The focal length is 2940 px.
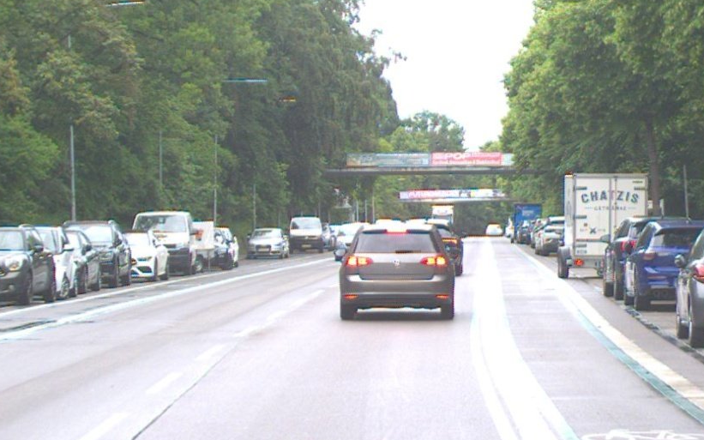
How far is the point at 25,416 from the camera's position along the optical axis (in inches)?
934

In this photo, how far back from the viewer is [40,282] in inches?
2214

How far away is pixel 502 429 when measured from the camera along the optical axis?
21.8 meters

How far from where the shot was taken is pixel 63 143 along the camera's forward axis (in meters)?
73.6
